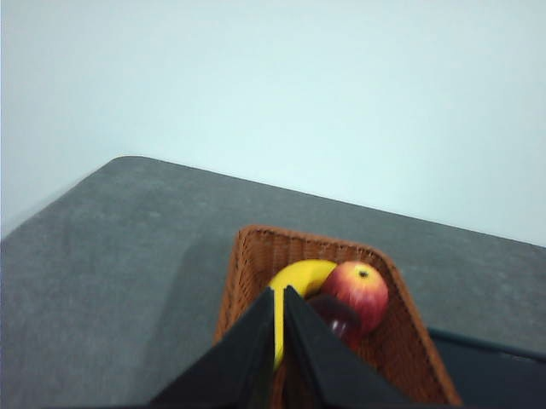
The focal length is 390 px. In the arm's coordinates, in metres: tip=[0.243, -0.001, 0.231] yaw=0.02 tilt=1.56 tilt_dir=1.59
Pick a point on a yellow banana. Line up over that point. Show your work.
Yellow banana: pixel (299, 276)
Where the gripper would land: below the image
Error right in the image ≈ 0.052 m
Error up in the image ≈ 0.261 m
Image right, in the arm's axes = (cos(yaw), sin(yaw)) = (cos(0.02), sin(0.02)) = (1.000, 0.020)
Image up, in the arm's axes = (-sin(yaw), cos(yaw)) = (-0.020, 1.000)
Move = error right × image right + error up × image up = 0.052 × (1.000, 0.020) + 0.261 × (-0.020, 1.000) = (0.047, 0.262) m
Goal = tip + move = (0.243, -0.001) + (0.047, 0.262) = (0.290, 0.261) m
Distance to move = √(0.047² + 0.262²) = 0.266 m
Lined up before the move (within 0.02 m)? 0.266 ≥ 0.02, so no
